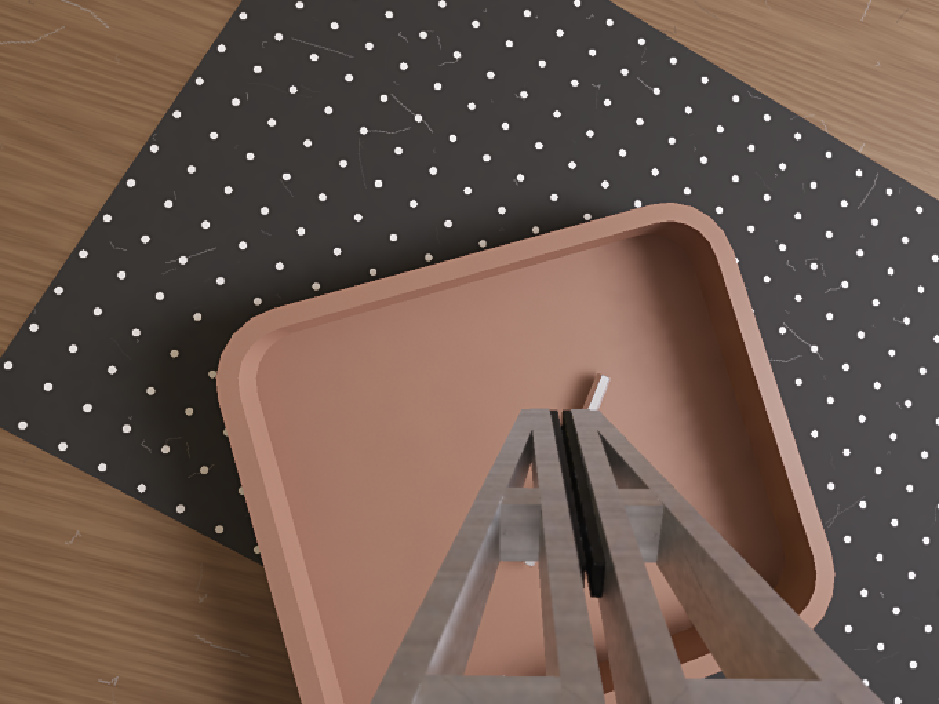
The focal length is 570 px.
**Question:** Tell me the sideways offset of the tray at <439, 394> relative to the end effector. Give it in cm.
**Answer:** 3.3 cm to the left

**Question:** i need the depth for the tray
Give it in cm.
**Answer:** 21.0 cm

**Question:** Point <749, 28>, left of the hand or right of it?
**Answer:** right

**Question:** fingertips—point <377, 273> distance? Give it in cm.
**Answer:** 13.6 cm

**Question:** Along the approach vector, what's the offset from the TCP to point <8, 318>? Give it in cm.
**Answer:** 10.2 cm

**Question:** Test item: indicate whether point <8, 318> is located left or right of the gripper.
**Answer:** left

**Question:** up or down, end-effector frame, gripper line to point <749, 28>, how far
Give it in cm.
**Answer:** 8.3 cm up

